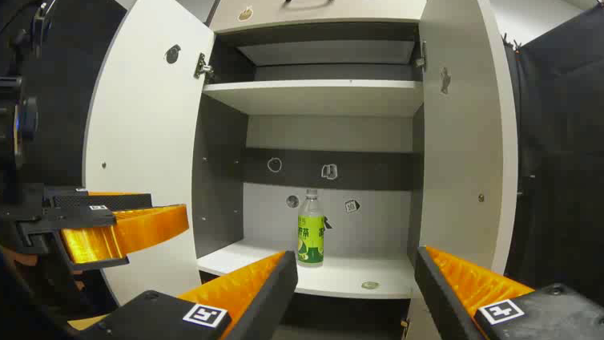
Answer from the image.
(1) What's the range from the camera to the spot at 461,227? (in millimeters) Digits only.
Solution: 229
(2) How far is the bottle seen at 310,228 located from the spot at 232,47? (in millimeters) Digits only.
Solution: 549
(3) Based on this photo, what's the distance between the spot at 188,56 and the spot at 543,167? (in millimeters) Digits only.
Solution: 1329
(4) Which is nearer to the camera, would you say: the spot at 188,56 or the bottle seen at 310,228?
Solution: spot at 188,56
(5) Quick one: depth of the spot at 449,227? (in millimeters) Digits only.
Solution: 262
